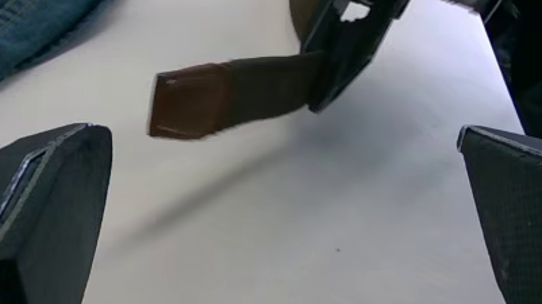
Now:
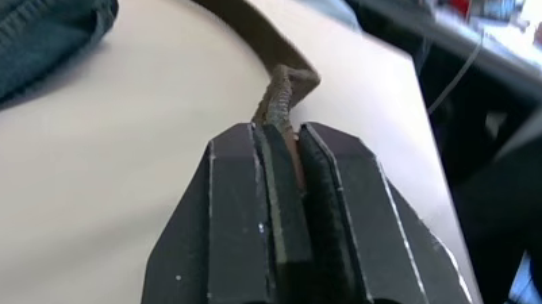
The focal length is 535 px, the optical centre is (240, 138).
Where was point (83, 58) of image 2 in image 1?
[113, 5]
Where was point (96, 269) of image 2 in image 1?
[145, 195]
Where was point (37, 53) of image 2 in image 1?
[66, 4]
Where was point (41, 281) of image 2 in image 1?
hidden
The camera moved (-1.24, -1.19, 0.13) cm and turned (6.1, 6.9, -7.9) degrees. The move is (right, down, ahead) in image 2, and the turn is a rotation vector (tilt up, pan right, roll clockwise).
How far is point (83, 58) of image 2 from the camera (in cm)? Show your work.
Same point in image 1: (113, 5)
Lens distortion: small
With the camera's turn undone = (113, 5) rotated by (-6.1, -6.9, 7.9) degrees = (63, 40)
Parallax in x = 63 - 83 = -20 px
Pixels from centre = 63 - 240 = -177 px
Depth = (focal length * move right - pixels from centre * move ahead) / parallax = (535 * (-1.24) - (-177) * 0.13) / (-20) = (-663.4 - (-23.01)) / (-20) = -640.39 / (-20) = 32.0 cm
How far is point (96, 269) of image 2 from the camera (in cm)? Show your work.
Same point in image 1: (145, 195)
Lens distortion: small
With the camera's turn undone = (145, 195) rotated by (-6.1, -6.9, 7.9) degrees = (63, 237)
Parallax in x = 63 - 96 = -33 px
Pixels from centre = 63 - 240 = -177 px
Depth = (focal length * move right - pixels from centre * move ahead) / parallax = (535 * (-1.24) - (-177) * 0.13) / (-33) = (-663.4 - (-23.01)) / (-33) = -640.39 / (-33) = 19.4 cm
